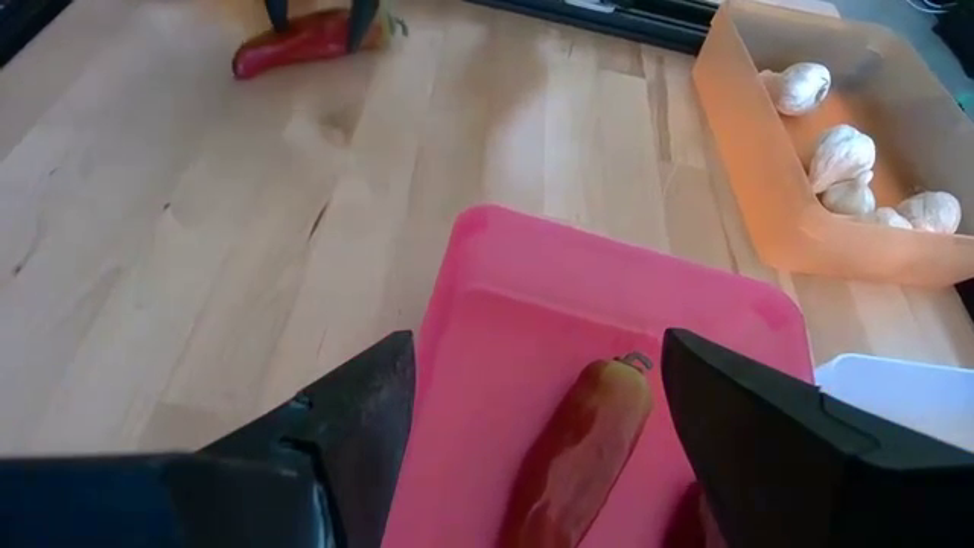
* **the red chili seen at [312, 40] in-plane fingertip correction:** 5.6 inches to the left and 3.5 inches up
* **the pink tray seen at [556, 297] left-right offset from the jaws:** 1.2 inches to the right
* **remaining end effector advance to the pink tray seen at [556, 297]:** 7.0 inches
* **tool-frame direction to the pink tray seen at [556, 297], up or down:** down
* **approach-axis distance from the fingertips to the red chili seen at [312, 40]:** 12.3 inches
